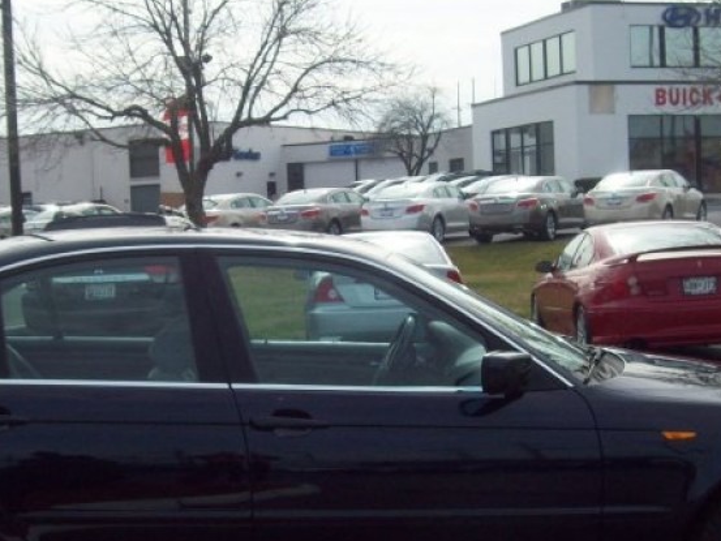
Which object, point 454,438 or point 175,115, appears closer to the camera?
point 454,438

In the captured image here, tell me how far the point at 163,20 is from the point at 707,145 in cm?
3372

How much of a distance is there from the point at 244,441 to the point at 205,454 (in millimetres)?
145

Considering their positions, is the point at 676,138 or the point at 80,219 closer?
the point at 80,219

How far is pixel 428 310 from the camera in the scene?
5131 mm

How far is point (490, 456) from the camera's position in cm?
488

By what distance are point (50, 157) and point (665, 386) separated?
26.9 meters

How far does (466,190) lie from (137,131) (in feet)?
32.9

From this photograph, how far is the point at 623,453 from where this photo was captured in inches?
195

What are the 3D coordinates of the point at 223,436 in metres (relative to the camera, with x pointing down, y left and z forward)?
(0.58, 0.48, 4.79)

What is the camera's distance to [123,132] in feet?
118

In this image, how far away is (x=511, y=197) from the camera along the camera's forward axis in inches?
1270

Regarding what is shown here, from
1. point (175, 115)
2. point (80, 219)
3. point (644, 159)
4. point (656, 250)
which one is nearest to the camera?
point (80, 219)

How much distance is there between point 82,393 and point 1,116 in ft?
77.0

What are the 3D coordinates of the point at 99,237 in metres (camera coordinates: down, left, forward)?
(-0.12, 0.99, 5.18)

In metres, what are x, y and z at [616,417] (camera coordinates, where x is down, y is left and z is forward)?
(0.53, -0.92, 4.99)

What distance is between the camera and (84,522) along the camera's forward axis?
4.75 metres

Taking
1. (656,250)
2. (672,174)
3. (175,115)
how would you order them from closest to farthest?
(656,250) → (175,115) → (672,174)

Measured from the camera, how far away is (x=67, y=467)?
4.74m

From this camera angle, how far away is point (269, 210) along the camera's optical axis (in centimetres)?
3714

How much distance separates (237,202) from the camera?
139 feet

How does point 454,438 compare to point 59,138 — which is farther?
point 59,138

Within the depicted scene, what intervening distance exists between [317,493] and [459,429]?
0.56 meters
